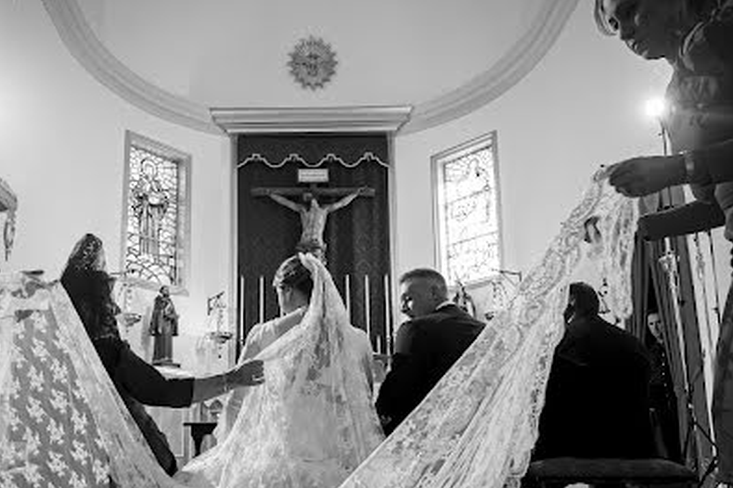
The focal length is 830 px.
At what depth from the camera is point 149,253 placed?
34.7 ft

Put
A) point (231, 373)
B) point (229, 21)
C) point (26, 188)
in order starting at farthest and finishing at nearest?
point (229, 21) → point (26, 188) → point (231, 373)

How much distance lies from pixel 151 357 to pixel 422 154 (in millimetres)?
4751

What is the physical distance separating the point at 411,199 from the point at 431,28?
2220mm

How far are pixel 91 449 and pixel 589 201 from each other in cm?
141

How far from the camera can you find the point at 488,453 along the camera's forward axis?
2154 millimetres

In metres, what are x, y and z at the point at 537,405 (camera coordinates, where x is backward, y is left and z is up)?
(-2.16, -0.44, -0.43)

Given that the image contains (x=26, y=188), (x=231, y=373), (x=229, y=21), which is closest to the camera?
(x=231, y=373)

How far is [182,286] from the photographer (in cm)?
1087

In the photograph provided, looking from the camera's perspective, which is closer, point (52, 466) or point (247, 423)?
point (52, 466)

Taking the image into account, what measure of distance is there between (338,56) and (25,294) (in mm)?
9855

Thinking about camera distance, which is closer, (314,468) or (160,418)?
(314,468)

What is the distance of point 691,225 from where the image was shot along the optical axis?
1875 mm

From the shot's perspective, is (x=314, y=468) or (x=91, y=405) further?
(x=314, y=468)

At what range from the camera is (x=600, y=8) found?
199cm

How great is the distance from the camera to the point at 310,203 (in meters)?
11.4

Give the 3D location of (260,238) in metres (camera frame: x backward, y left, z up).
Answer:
(-11.31, 1.45, 0.05)

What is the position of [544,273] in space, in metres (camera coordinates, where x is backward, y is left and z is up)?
(-2.24, -0.47, -0.09)

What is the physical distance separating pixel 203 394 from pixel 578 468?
139cm

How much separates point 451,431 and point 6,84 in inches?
273

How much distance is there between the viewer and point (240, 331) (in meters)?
10.6

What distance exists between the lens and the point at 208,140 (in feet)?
38.4

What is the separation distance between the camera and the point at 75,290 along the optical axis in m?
2.75
